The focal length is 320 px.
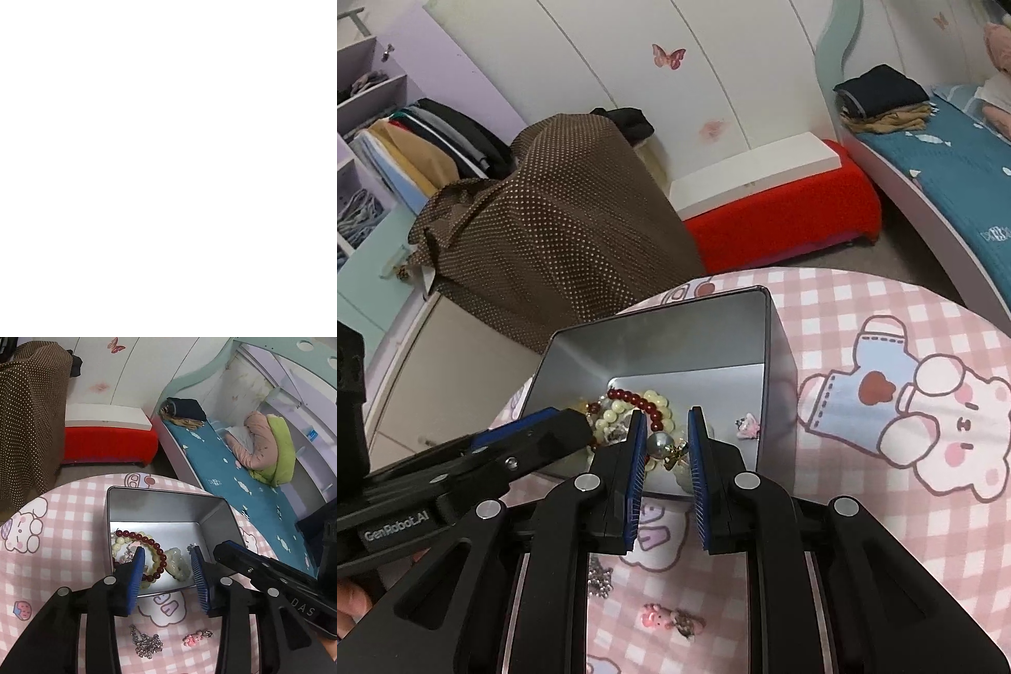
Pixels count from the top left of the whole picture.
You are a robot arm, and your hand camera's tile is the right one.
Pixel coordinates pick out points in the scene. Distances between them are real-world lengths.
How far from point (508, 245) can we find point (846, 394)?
714 millimetres

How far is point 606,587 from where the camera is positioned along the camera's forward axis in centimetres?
15.0

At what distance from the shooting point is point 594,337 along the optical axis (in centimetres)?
20.2

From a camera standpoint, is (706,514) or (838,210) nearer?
(706,514)

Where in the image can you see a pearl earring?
(663,444)

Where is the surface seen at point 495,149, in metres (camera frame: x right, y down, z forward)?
(-0.688, -0.741, 0.950)

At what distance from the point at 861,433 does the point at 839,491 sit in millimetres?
33

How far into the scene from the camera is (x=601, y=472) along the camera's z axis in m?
0.083

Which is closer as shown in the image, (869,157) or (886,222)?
(869,157)

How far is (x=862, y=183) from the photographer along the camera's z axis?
857 millimetres

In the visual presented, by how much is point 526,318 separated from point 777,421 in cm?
91.0

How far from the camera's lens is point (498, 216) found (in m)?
0.577

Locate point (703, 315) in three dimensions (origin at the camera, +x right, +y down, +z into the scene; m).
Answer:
(0.015, -0.011, 0.165)

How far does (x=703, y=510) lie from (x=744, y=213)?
106.5 cm

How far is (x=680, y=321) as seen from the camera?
0.173 metres

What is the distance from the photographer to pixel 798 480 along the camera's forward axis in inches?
5.70

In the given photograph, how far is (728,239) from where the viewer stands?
3.573ft

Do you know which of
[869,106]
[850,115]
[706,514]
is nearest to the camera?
[706,514]
